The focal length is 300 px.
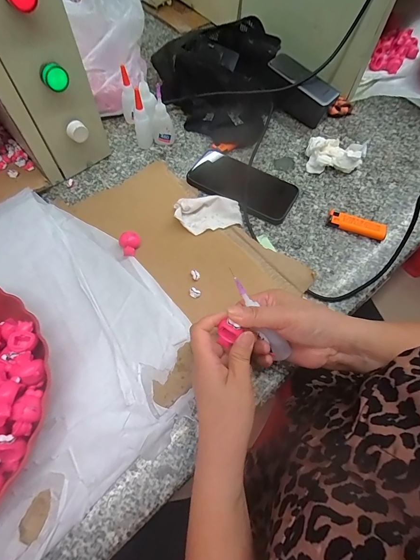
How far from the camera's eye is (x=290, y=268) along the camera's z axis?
1.304 ft

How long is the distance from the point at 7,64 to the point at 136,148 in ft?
0.673

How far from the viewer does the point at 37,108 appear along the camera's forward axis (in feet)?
1.200

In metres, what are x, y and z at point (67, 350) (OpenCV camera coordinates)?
(-0.156, 0.077, 0.331)

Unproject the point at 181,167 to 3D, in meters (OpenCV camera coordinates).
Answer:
(-0.046, -0.185, 0.482)

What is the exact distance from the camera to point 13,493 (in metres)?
0.275

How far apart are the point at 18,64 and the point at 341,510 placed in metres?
0.501

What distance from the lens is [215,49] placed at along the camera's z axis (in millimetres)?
500

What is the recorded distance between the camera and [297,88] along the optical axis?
49.9cm

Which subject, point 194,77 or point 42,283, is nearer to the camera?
point 42,283

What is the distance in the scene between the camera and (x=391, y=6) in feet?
1.535

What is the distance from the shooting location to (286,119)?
0.549 m

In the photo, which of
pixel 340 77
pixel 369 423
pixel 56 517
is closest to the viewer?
pixel 369 423

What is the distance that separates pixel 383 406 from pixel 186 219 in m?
0.312

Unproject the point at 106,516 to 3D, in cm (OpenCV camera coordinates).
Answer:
(-9.4, 21.5, 27.7)

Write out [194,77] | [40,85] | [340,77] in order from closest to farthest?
[40,85], [194,77], [340,77]

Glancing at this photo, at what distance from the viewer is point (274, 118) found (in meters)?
0.550

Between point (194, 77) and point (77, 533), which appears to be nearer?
point (77, 533)

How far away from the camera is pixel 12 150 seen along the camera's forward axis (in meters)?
0.451

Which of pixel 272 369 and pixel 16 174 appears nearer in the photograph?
pixel 272 369

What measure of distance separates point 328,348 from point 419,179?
0.386 m

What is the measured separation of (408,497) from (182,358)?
21.7 centimetres

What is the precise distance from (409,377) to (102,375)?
28.3cm
